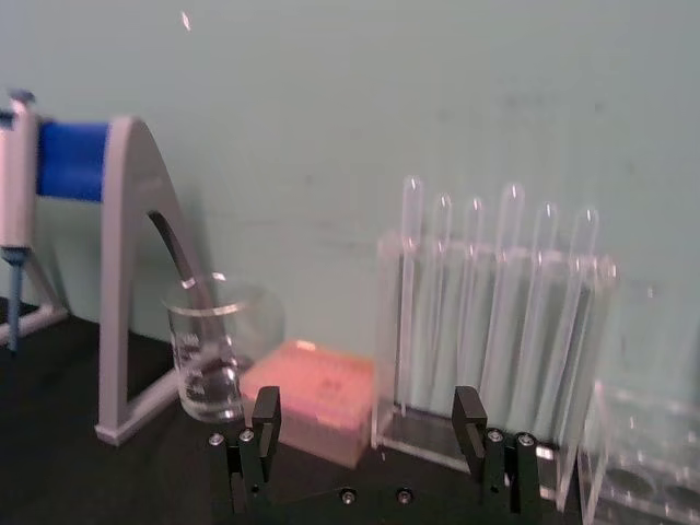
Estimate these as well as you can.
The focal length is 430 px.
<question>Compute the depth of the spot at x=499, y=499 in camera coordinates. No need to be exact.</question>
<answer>approximately 0.12 meters</answer>
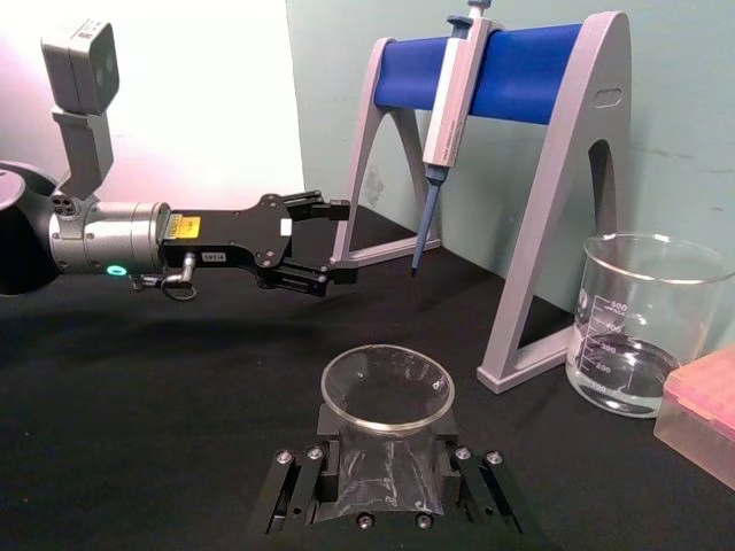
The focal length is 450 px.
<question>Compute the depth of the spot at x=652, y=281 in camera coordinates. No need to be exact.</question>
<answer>approximately 0.29 meters</answer>
